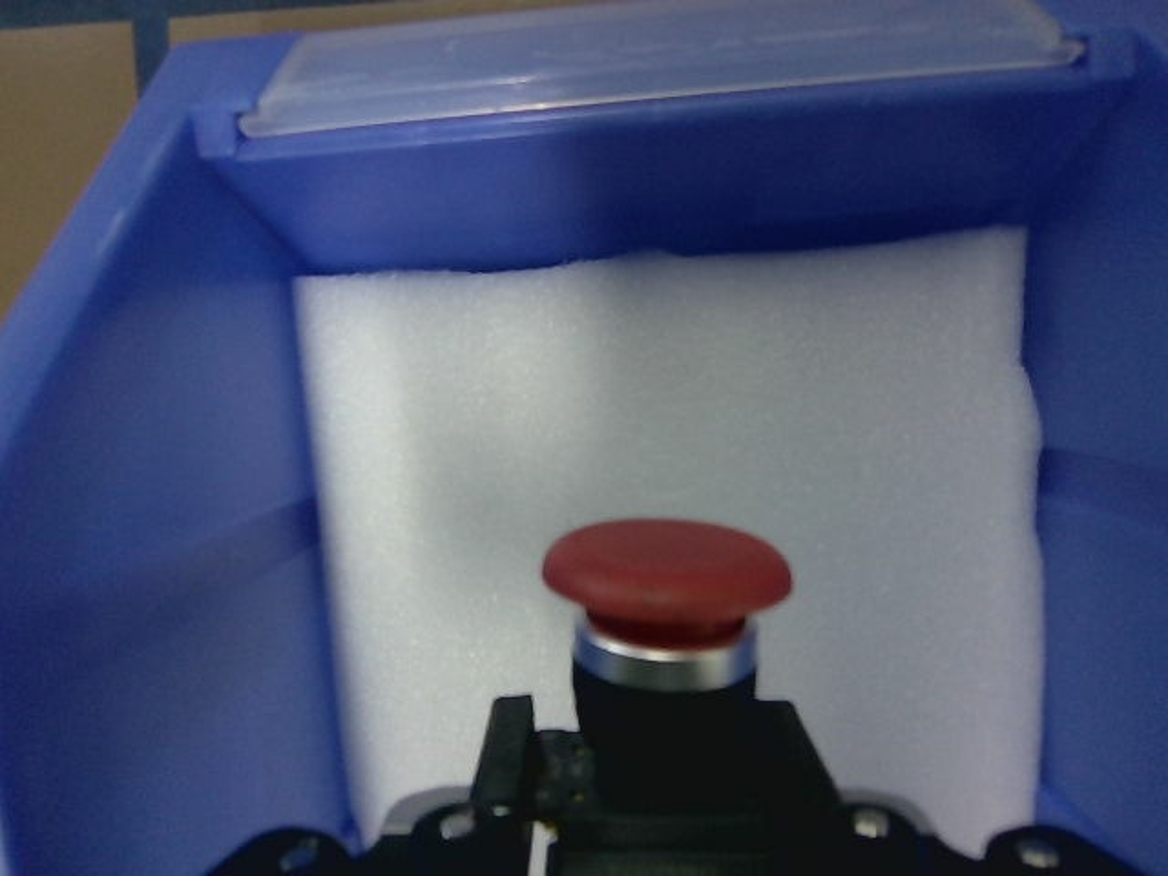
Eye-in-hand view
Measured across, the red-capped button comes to 1.7 inches.
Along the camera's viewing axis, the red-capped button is 5.5 inches out.
